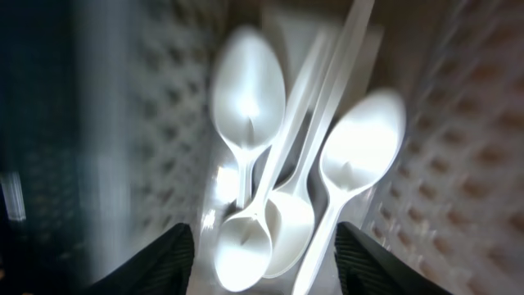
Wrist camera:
<question>Tell me the sideways distance I'd have to cover to line up with the white handle at (315, 253).</question>
<answer>right: 3.8cm</answer>
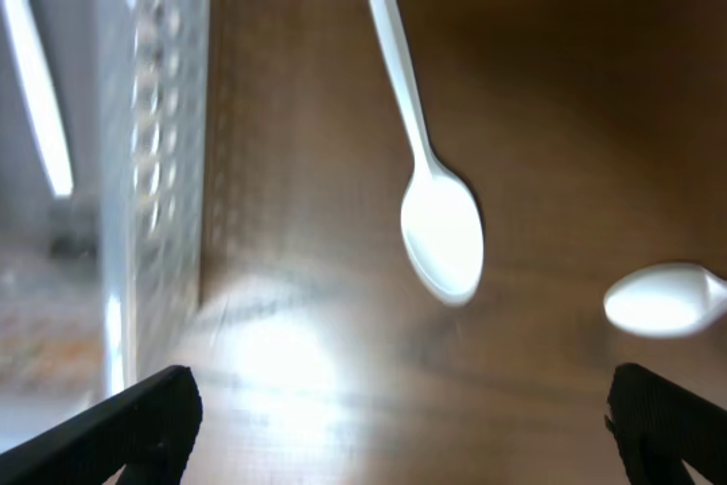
<question>Tell me the sideways distance I'd have to cover to line up with the white handle at (30, 61).</question>
<answer>left: 16.0cm</answer>
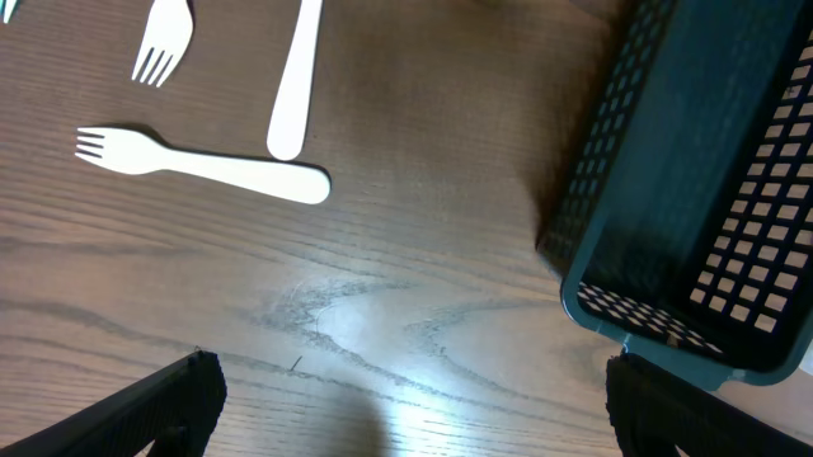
<question>Tell me the sideways distance I'd have to cover to line up with the dark basket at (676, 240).</question>
<answer>right: 18.4cm</answer>
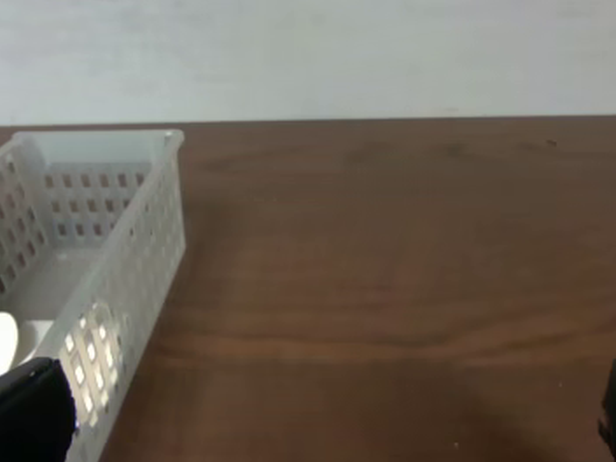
<question>Tell me the sideways distance I'd have to cover to line up with the white basket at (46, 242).</question>
<answer>left: 21.2cm</answer>
